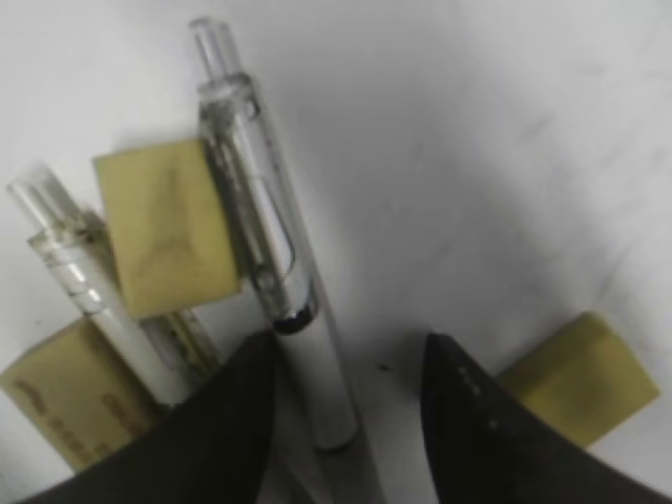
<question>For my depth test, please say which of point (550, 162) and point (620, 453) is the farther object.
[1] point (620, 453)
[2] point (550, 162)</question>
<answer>1</answer>
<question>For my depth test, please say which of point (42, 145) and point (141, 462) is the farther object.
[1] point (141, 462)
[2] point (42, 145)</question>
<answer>2</answer>
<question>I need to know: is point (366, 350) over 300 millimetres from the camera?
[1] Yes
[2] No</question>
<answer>2</answer>
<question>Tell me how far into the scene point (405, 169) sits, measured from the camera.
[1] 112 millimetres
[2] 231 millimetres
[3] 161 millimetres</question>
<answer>1</answer>
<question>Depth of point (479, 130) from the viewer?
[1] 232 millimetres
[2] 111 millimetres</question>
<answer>2</answer>
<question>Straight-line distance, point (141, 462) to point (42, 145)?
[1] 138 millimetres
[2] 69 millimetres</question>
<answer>2</answer>
